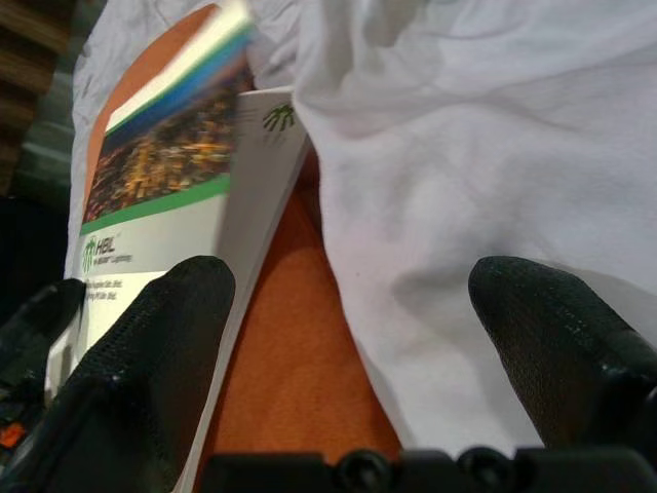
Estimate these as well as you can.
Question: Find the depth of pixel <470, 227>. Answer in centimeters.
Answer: Estimated at 12.3 cm.

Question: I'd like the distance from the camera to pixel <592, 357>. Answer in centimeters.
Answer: It's about 6.3 cm away.

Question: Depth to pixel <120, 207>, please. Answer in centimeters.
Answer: Depth: 24.5 cm.

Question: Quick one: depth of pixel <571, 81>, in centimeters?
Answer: The camera is 12.3 cm from pixel <571, 81>.

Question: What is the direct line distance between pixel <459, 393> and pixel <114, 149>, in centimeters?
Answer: About 26.2 cm.

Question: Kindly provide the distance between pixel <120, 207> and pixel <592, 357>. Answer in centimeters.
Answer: Roughly 24.7 cm.

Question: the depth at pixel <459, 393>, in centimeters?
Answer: 13.0 cm or so.

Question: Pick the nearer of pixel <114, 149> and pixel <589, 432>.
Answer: It looks like pixel <589, 432> is nearer.

